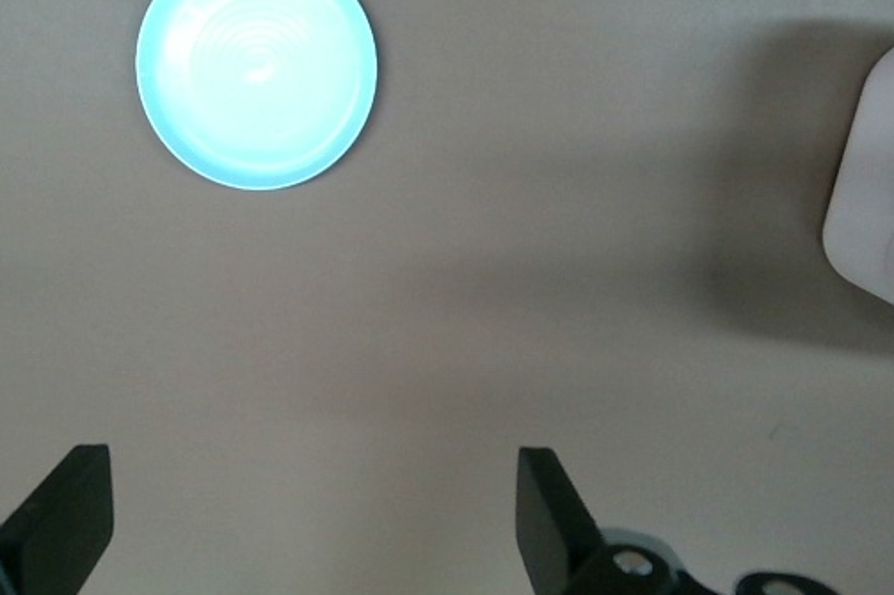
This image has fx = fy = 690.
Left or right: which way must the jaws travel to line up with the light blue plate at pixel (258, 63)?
left
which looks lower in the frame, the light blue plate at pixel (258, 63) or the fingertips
the fingertips
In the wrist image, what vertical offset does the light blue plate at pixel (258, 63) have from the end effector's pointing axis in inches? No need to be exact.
up 6
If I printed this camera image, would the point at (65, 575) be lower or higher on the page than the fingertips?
lower
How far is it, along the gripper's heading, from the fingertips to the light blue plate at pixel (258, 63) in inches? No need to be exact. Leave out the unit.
15
